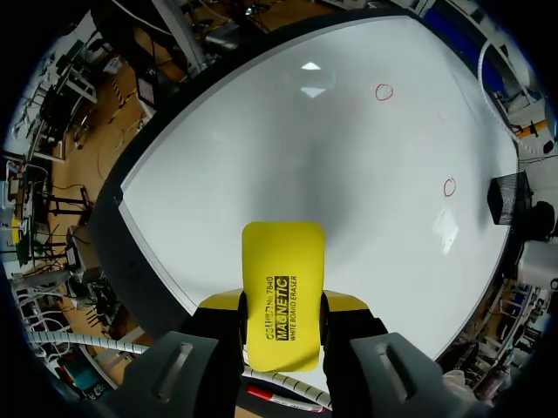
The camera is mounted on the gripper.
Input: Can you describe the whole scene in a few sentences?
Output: A gripper holds a yellow magnetic whiteboard eraser above a white surface with two small red circles drawn on it. Around the surface is a cluttered workspace with cables, equipment and a wooden-looking floor. A black mesh holder stands near the right edge of the surface, and a marker lies near the bottom.
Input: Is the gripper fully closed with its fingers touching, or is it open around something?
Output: The gripper is partly open, with its fingers closed around an object.
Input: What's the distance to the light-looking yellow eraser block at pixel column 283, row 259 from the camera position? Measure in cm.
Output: That's 9.2 cm.
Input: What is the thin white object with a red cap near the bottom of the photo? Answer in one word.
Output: Marker
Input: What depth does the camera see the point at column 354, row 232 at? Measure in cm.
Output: It's 17.9 cm away.
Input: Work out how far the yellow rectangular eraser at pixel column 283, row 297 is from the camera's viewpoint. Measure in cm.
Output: 8.8 cm, roughly.
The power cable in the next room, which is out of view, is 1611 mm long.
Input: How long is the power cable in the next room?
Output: The power cable in the next room is 1611 mm long.
